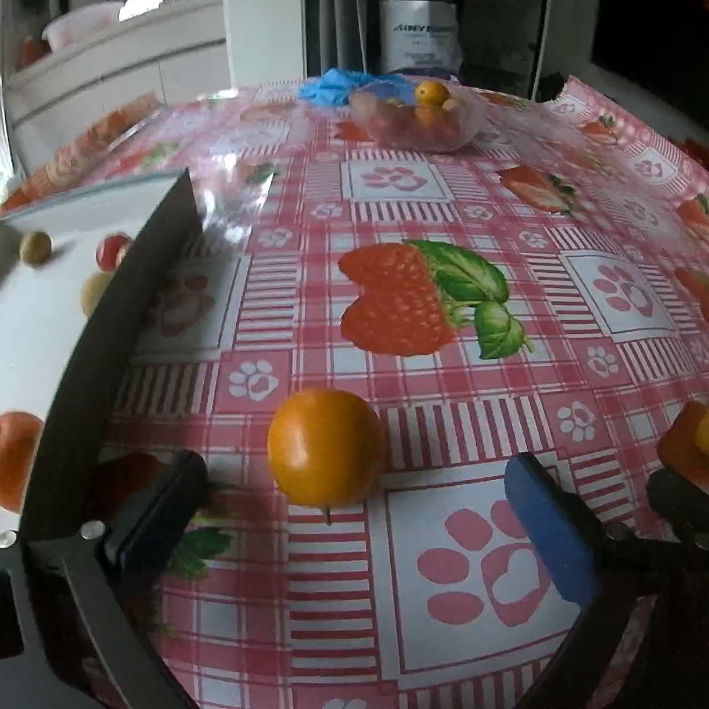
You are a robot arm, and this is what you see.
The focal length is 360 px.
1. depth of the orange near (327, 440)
around 8.1 cm
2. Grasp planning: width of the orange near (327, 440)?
around 3.0 cm
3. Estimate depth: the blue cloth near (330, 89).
around 34.2 cm
